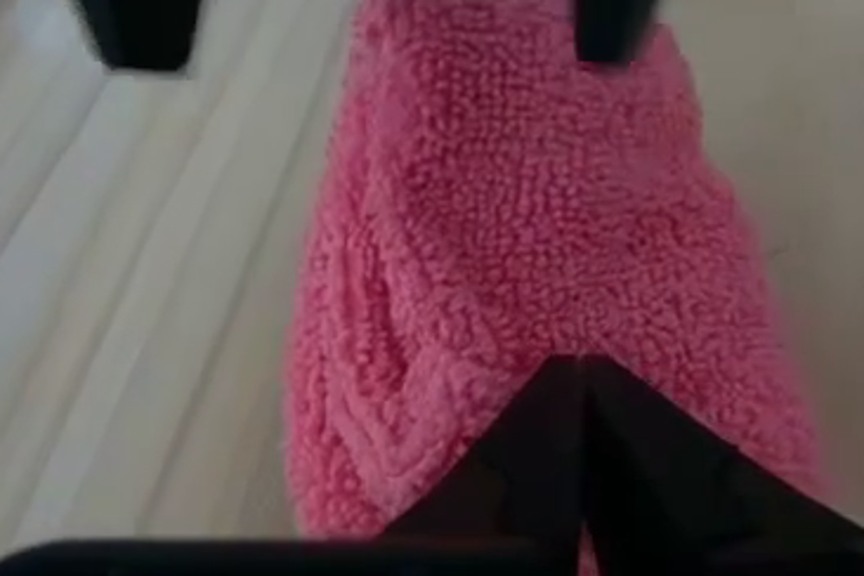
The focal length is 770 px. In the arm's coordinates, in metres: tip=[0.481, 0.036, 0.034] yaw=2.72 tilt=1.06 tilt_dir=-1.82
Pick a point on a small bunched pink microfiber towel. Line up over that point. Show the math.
Small bunched pink microfiber towel: at (518, 284)
Spot straight below the gripper: (639, 494)
Gap right in the picture ~ -0.009 m
Gap up in the picture ~ 0.018 m
Picture right, in the arm's axes = (cos(yaw), sin(yaw)) = (cos(2.72), sin(2.72)) = (-0.912, 0.409)
Picture up, in the arm's axes = (-sin(yaw), cos(yaw)) = (-0.409, -0.912)
Move = gap right * picture right + gap up * picture up = -0.009 * (-0.912, 0.409) + 0.018 * (-0.409, -0.912) = (0.001, -0.020) m
Goal = tip + move = (0.481, 0.036) + (0.001, -0.020) = (0.482, 0.016) m
Distance to move = sqrt(0.001**2 + (-0.020)**2) = 0.02002 m
Lined up before moving (within 0.02 m)? 0.02002 >= 0.02, so no
